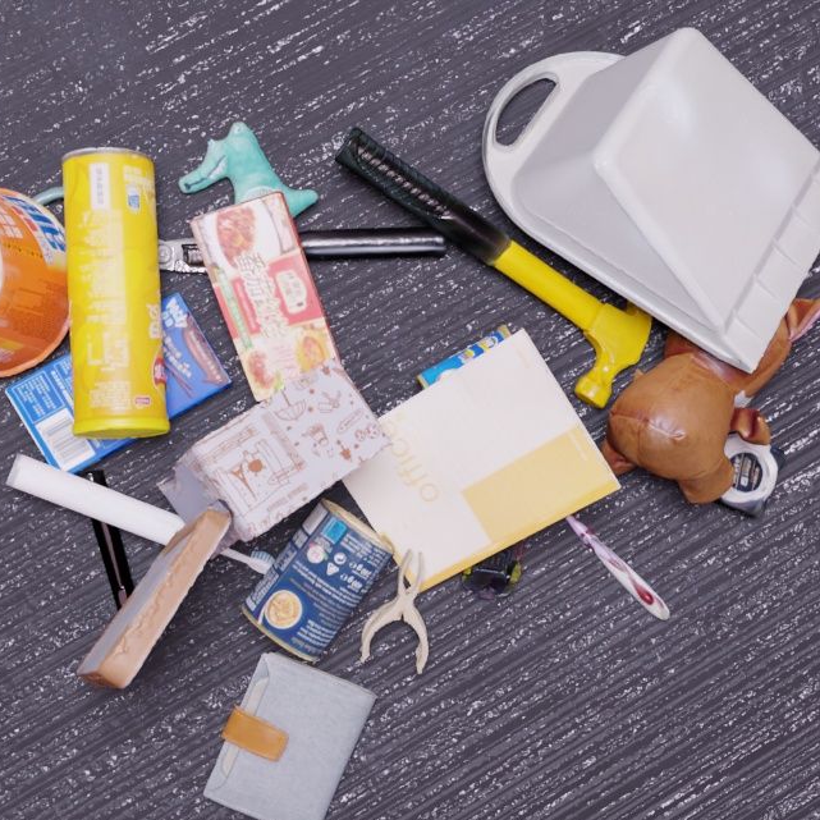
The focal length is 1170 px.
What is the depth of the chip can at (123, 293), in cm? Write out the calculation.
Edge pixels: (109, 148), (122, 438)
Real size parallel to the image plane: about 22.1 cm
Size in pixels = sqrt((122 - 109)^2 + (438 - 148)^2) = 290 px
Distance from the camera = focal length * real size / size in pixels = 1170 * 22.1 / 290 = 89.2 cm
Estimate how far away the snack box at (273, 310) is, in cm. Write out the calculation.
Edge pixels: (234, 204), (296, 380)
Real size parallel to the image plane: about 14.8 cm
Size in pixels = sqrt((296 - 234)^2 + (380 - 204)^2) = 187 px
Distance from the camera = focal length * real size / size in pixels = 1170 * 14.8 / 187 = 92.6 cm
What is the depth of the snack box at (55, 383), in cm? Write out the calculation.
Edge pixels: (29, 434), (204, 332)
Real size parallel to the image plane: about 16.2 cm
Size in pixels = sqrt((204 - 29)^2 + (434 - 332)^2) = 203 px
Distance from the camera = focal length * real size / size in pixels = 1170 * 16.2 / 203 = 93.4 cm
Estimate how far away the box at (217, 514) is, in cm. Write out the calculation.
Edge pixels: (77, 675), (367, 405)
Real size parallel to the image plane: about 28.7 cm
Size in pixels = sqrt((367 - 77)^2 + (675 - 405)^2) = 396 px
Distance from the camera = focal length * real size / size in pixels = 1170 * 28.7 / 396 = 84.8 cm
